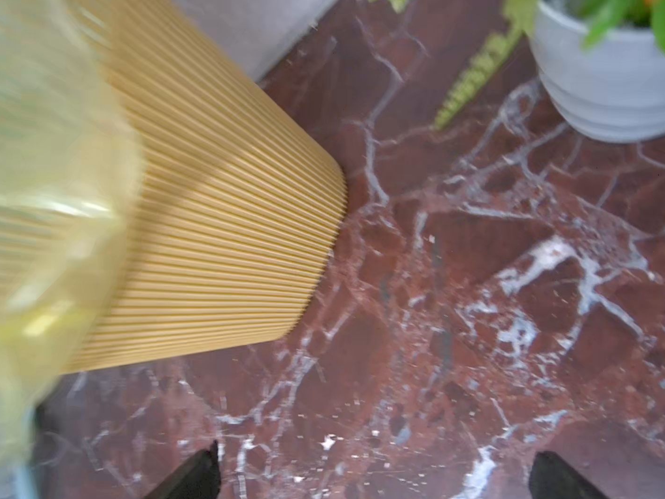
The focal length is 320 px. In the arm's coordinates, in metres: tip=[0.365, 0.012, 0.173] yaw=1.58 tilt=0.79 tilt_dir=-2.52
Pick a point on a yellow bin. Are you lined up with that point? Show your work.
Yellow bin: at (242, 200)
Going straight down, the gripper lands at: (477, 387)
Offset right in the image ≈ -0.117 m
Offset up in the image ≈ 0.117 m
Image right, in the arm's axes = (cos(yaw), sin(yaw)) = (cos(1.58), sin(1.58)) = (-0.009, 1.000)
Image up, in the arm's axes = (-sin(yaw), cos(yaw)) = (-1.000, -0.009)
Move = offset right × image right + offset up × image up = -0.117 × (-0.009, 1.000) + 0.117 × (-1.000, -0.009) = (-0.116, -0.118) m
Target = tip + move = (0.365, 0.012) + (-0.116, -0.118) = (0.249, -0.106) m
Distance to move = √((-0.116)² + (-0.118)²) = 0.165 m
Lined up (within 0.02 m)? 0.165 ≥ 0.02, so no
